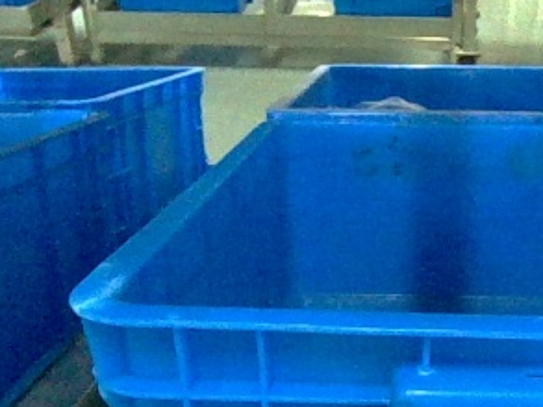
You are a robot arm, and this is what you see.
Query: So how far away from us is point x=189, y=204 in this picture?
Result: Roughly 37.8 cm.
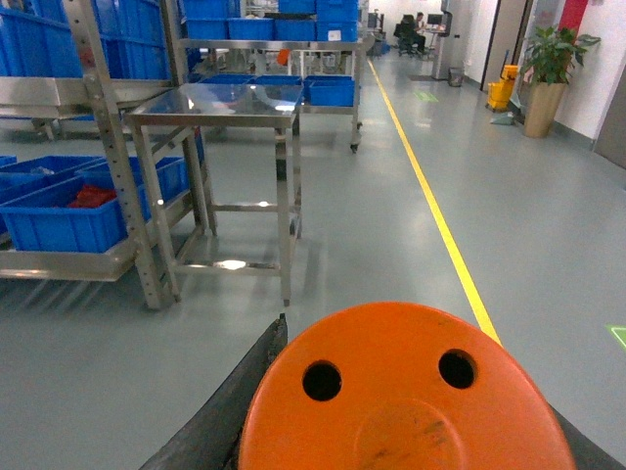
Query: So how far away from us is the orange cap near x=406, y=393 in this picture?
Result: Roughly 7.3 cm.
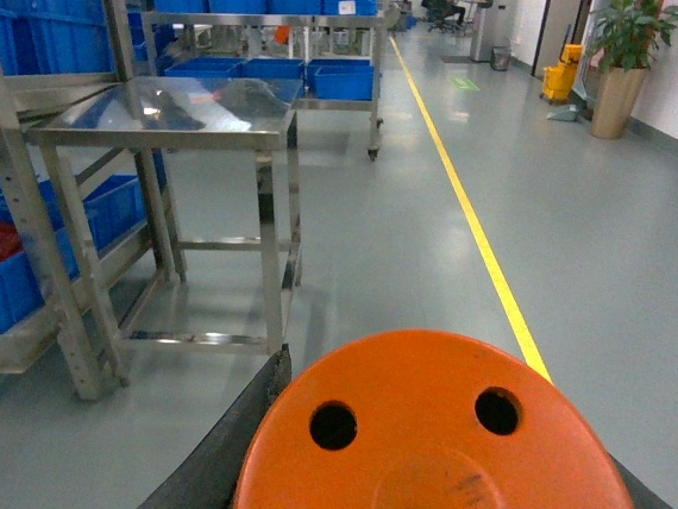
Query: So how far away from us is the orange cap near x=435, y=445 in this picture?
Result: Roughly 7.3 cm.
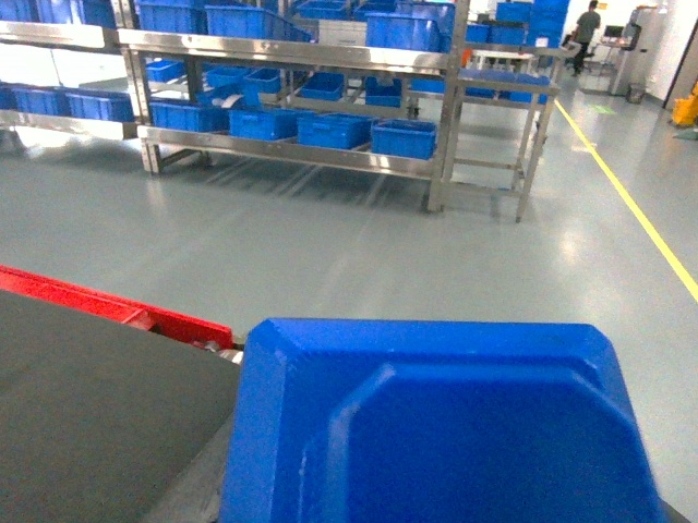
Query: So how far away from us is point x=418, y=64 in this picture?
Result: Roughly 224.7 cm.
